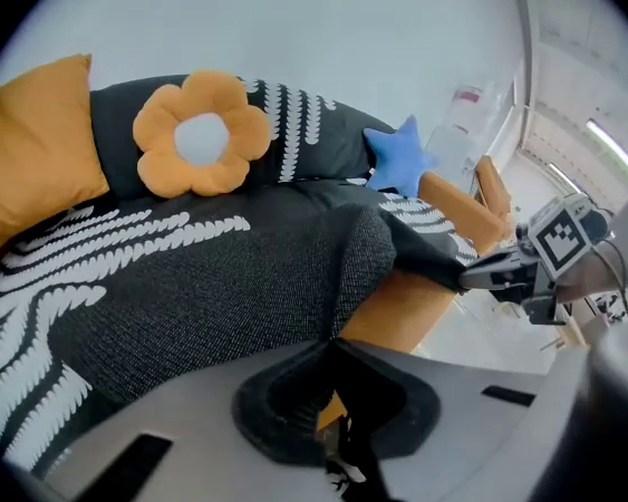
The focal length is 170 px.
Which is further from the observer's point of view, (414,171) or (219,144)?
(414,171)

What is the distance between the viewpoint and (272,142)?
439 mm

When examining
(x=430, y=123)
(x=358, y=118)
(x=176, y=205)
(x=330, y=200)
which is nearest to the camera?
(x=176, y=205)

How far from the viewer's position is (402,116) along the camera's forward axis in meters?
0.666

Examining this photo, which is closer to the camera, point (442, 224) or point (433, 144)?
point (442, 224)

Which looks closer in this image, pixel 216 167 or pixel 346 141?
pixel 216 167

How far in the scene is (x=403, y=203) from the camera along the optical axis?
584 mm

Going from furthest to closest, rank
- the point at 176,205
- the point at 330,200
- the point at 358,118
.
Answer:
the point at 358,118, the point at 330,200, the point at 176,205

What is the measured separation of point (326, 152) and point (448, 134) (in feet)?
3.072

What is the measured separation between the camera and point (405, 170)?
0.591m

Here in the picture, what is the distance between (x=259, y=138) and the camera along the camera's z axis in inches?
14.54

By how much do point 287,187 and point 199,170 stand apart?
0.241 m

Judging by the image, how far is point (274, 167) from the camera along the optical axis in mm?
487

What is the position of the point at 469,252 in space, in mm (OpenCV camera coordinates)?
(553, -1, 464)

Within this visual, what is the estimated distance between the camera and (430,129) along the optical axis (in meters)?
0.812

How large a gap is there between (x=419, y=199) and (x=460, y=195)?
0.610ft

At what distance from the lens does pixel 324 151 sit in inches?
20.93

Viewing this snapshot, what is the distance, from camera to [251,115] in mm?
333

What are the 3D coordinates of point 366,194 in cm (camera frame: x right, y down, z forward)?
(18.0, -19.9, 55.6)

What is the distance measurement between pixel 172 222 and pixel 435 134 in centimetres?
140.1

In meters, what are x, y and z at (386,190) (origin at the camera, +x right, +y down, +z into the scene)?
(0.312, -0.269, 0.674)

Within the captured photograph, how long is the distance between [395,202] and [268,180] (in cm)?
44.9

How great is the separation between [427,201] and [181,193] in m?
0.916
